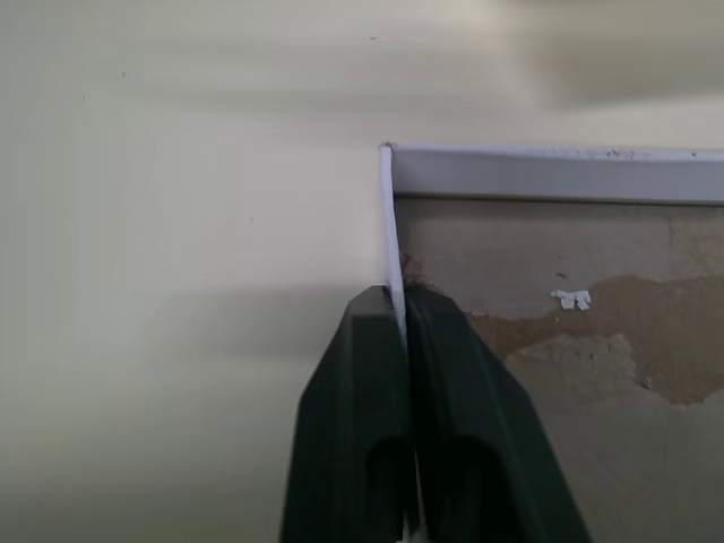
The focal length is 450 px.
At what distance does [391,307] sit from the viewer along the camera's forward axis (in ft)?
0.269

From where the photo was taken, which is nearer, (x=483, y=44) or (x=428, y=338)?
(x=428, y=338)

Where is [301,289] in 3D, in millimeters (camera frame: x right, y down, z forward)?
(-14, 5, 112)

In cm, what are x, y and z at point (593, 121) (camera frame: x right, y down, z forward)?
(7.8, -5.0, 14.6)

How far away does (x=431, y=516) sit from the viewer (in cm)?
6.6

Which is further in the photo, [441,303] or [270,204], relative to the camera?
[270,204]

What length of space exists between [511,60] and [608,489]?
139mm

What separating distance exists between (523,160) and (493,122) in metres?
0.040

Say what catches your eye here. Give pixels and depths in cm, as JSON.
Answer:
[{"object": "white wall", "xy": [387, 226], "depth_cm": 9.7}]

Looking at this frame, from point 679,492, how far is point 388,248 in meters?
0.084

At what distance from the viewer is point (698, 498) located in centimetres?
9.8

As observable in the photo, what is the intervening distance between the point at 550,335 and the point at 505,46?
11.2 centimetres

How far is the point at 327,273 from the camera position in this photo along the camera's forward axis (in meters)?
0.114

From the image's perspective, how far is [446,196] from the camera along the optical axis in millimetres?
119

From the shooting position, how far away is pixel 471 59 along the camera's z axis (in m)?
0.158

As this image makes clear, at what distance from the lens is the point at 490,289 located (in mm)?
111

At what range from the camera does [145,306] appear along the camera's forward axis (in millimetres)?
109

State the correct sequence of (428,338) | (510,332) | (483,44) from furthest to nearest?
(483,44), (510,332), (428,338)
